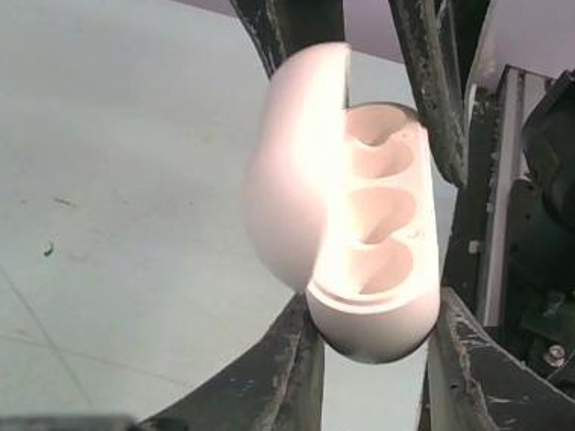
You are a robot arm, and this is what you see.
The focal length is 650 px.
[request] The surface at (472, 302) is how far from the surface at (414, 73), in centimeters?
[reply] 33.7cm
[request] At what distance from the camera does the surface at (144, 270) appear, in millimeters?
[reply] 439mm
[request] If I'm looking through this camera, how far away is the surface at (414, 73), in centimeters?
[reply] 14.1cm
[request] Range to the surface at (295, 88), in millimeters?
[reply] 124mm
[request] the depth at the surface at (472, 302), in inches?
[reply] 17.7in
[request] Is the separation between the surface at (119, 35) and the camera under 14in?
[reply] no
